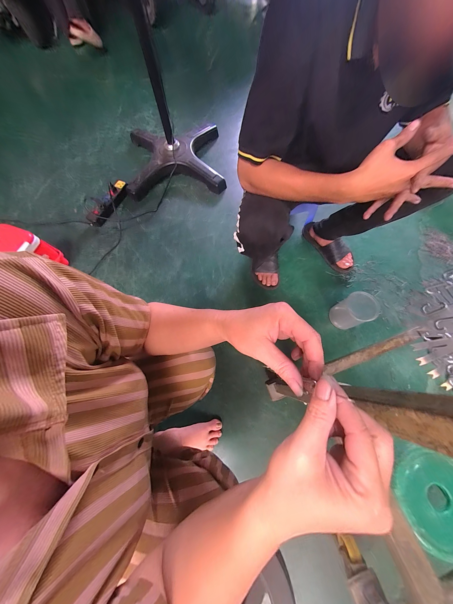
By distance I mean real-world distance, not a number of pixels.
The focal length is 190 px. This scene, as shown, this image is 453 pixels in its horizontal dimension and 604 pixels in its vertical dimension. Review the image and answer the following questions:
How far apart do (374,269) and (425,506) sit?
730 mm

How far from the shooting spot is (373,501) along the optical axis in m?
0.118

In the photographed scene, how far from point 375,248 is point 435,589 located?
94.2 centimetres

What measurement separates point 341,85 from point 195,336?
0.502 meters

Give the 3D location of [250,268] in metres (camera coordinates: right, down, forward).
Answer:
(0.099, -0.142, 0.807)

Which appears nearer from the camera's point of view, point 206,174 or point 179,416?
point 179,416

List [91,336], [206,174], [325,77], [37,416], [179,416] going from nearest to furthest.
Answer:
[37,416] < [91,336] < [325,77] < [179,416] < [206,174]

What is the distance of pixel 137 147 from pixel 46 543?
1.445 metres

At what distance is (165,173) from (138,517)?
116.9 centimetres

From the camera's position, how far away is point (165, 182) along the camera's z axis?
971 mm

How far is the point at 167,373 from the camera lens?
363mm

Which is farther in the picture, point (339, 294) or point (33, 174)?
point (33, 174)

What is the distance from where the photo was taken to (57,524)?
141mm

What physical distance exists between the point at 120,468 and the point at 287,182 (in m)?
0.518

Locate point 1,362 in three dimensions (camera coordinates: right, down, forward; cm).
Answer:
(-14.9, 4.0, 12.8)

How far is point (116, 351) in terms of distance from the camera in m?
0.233

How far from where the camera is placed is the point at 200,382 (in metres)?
0.375

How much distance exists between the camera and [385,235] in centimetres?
87.2

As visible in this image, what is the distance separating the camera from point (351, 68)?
0.319 m

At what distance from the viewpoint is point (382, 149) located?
31.3 centimetres

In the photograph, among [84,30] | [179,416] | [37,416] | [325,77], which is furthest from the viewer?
[84,30]

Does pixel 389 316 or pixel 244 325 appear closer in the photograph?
pixel 244 325

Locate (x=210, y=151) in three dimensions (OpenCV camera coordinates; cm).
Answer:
(-8.9, -84.3, 107.7)
